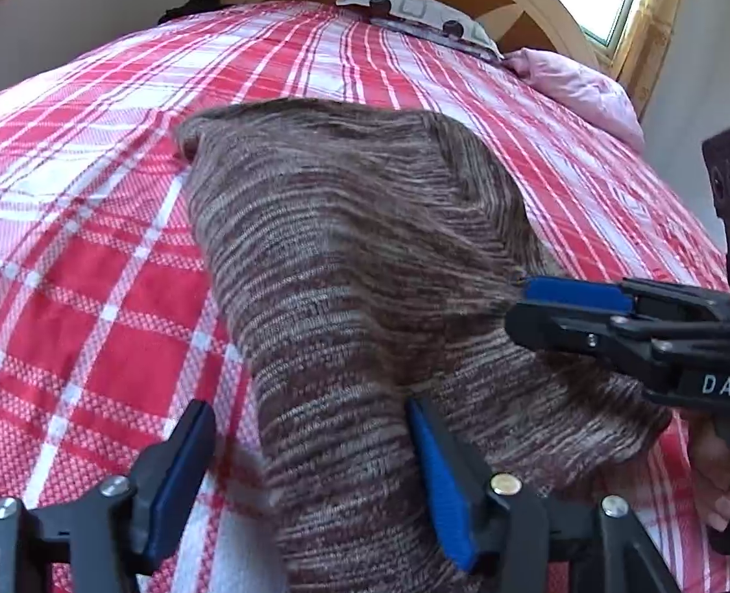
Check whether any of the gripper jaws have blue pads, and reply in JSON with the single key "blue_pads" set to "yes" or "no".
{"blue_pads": "yes"}
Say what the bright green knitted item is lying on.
The knitted item is brownish grey rather than bright green, and it is lying on a bed.
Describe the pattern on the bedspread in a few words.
Red, pink and white plaid
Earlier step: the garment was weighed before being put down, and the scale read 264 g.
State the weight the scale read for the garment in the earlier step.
264 g
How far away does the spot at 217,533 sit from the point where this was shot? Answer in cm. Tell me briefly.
Close to 9.6 cm.
